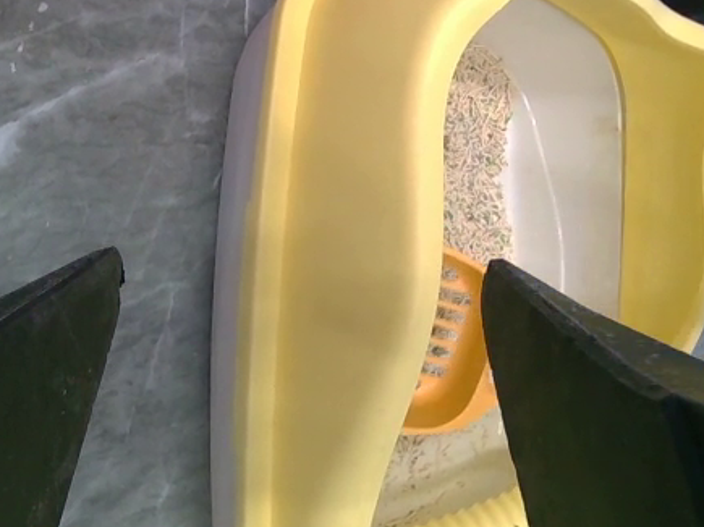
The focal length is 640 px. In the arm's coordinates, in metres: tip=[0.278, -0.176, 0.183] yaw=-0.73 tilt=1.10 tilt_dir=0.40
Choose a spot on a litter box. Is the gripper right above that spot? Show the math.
Litter box: at (329, 252)
Going straight down, the gripper lands at: (72, 247)
Offset right in the picture: about 0.062 m
Offset up in the picture: about 0.000 m
Picture right, in the arm's axes = (cos(yaw), sin(yaw)) = (cos(-0.73), sin(-0.73)) = (0.745, -0.667)
Picture up, in the arm's axes = (-sin(yaw), cos(yaw)) = (0.667, 0.745)
Move = offset right * picture right + offset up * picture up = 0.062 * (0.745, -0.667) + 0.000 * (0.667, 0.745) = (0.046, -0.041) m
Goal = tip + move = (0.278, -0.176) + (0.046, -0.041) = (0.324, -0.217) m
Distance to move = sqrt(0.046^2 + (-0.041)^2) = 0.062 m
Lined up (within 0.02 m)? 0.062 >= 0.02, so no
